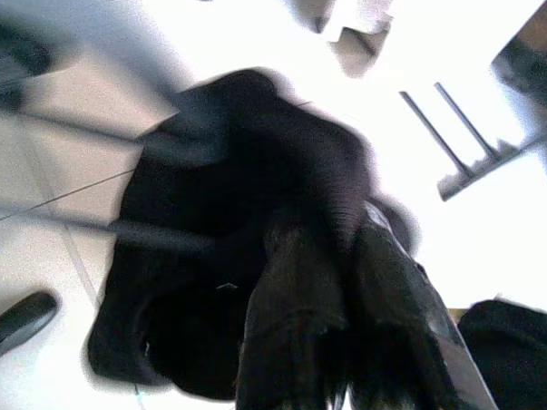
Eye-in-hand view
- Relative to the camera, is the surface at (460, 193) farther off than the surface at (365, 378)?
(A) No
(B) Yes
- B
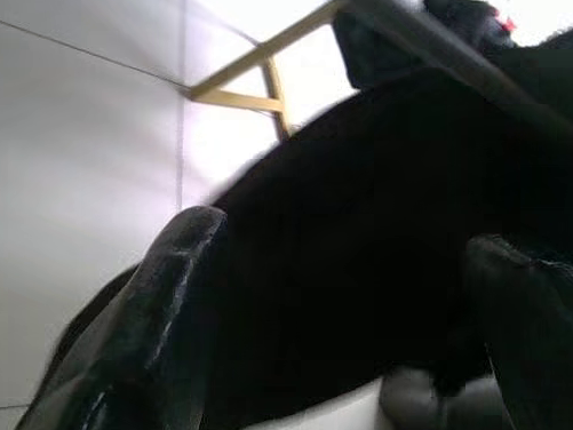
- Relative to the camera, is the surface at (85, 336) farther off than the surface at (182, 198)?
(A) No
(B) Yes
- A
